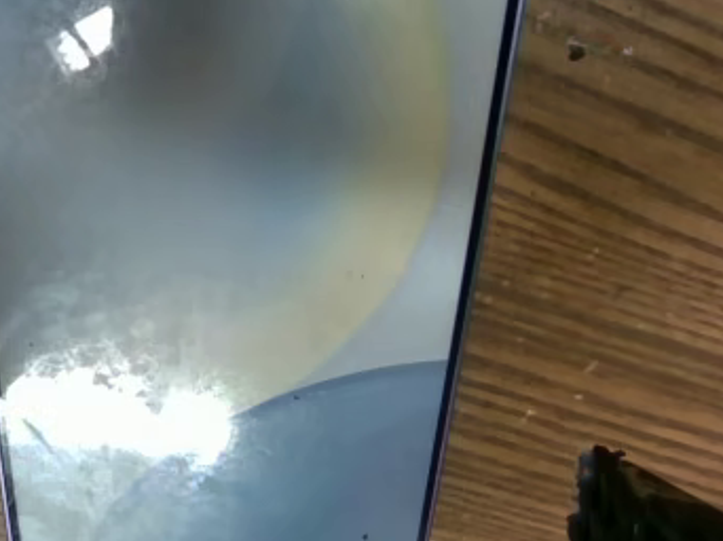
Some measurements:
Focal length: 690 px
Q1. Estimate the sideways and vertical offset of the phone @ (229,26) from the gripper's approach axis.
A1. 3 millimeters left, 58 millimeters up

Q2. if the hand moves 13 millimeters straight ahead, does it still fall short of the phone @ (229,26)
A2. yes

